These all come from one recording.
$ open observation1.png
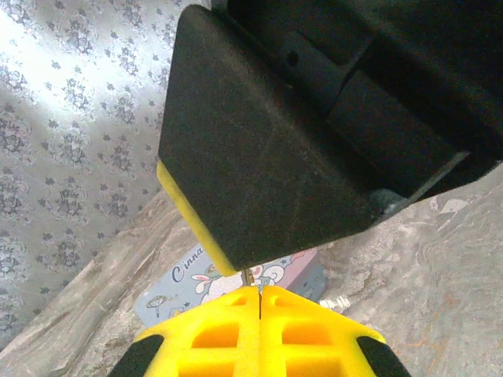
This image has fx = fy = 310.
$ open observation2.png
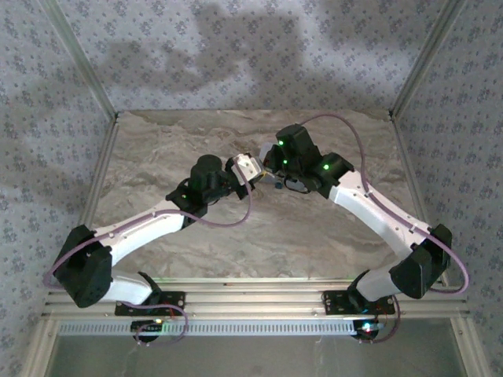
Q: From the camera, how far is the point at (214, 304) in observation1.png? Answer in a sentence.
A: I'd say 0.078 meters.
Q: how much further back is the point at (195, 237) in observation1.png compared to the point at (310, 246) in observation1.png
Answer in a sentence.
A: I'd say 0.438 meters.
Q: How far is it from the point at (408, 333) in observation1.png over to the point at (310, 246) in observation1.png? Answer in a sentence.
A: That's roughly 0.308 meters.
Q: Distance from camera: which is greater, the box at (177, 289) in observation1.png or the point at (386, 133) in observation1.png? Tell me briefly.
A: The box at (177, 289) in observation1.png.
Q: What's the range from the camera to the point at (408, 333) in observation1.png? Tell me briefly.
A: Approximately 0.296 meters.
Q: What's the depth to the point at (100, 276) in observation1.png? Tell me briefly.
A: Maybe 0.490 meters.
